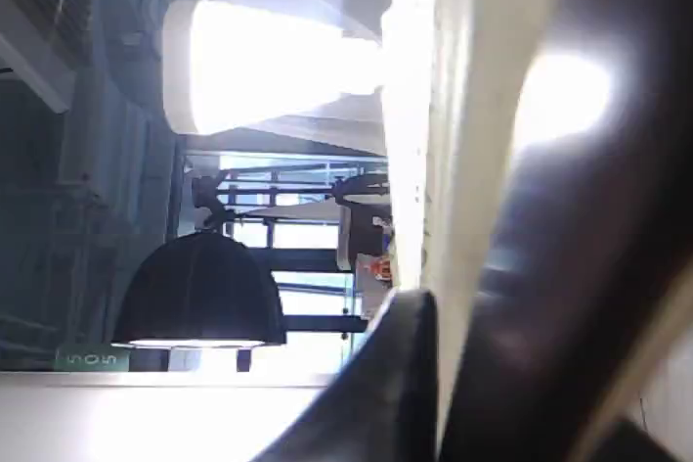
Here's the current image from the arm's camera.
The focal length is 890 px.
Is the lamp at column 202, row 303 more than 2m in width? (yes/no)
No.

